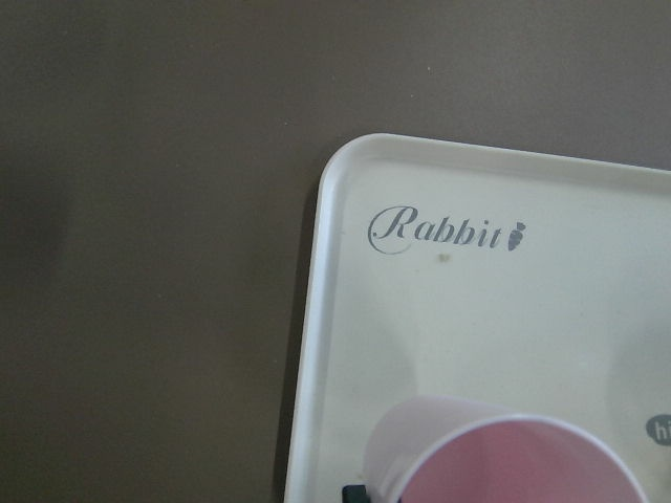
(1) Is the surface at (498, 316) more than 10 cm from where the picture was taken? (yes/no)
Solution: Yes
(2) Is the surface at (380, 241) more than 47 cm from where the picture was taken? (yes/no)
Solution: No
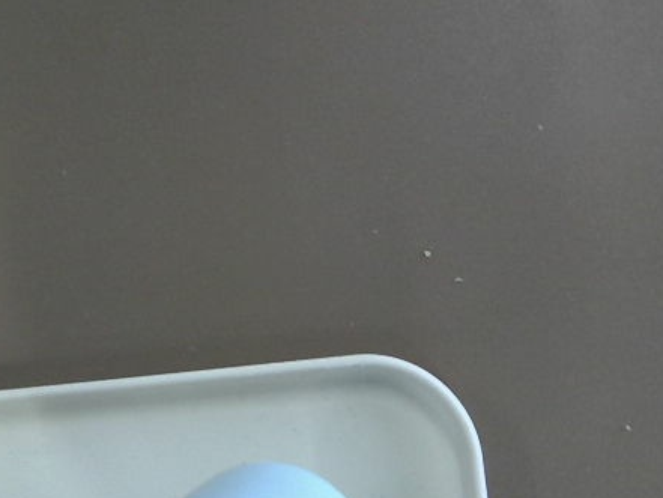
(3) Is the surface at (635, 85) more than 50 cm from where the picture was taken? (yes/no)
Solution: No
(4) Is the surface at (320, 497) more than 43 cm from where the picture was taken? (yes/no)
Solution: No
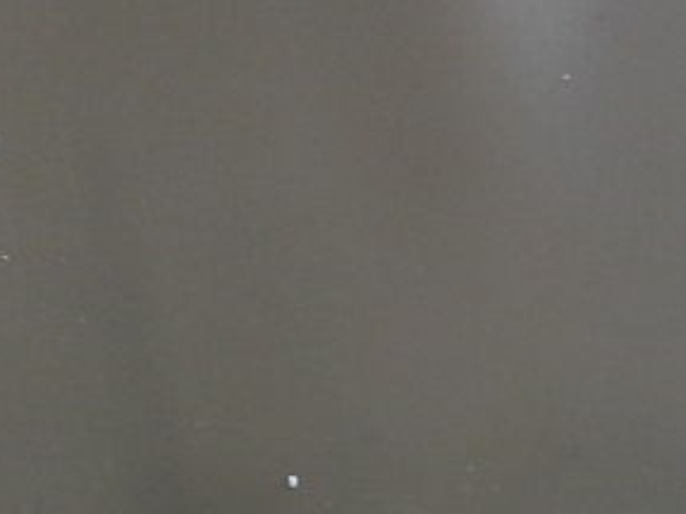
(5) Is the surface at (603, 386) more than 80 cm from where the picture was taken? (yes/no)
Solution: No
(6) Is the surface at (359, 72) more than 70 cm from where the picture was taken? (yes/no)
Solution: No
